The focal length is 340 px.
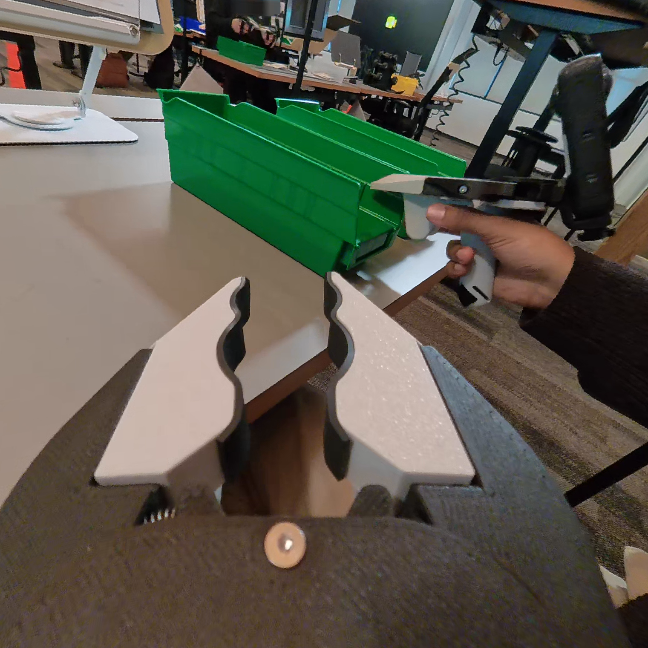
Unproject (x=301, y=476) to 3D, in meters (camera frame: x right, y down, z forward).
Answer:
(-0.020, 0.118, 0.272)

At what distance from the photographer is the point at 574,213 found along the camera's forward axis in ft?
0.940

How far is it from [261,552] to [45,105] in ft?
2.415

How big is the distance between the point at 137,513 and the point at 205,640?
0.023 metres

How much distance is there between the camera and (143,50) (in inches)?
17.07

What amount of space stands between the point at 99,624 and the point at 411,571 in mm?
41

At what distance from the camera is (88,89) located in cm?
47.0

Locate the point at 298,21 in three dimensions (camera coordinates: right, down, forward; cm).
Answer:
(-10.3, -112.9, 123.5)

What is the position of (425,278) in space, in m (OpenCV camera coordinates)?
(0.114, -0.054, 0.415)

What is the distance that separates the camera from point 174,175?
415mm

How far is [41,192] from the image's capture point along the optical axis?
32.3cm

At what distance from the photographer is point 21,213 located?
28.7cm

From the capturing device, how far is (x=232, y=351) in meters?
0.098

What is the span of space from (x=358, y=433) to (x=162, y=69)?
17.026 ft

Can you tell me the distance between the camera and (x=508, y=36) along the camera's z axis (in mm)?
1655

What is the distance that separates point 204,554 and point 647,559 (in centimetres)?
40.5

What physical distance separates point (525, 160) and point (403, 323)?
1.246 metres

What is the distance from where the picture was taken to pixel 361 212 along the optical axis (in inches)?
15.27
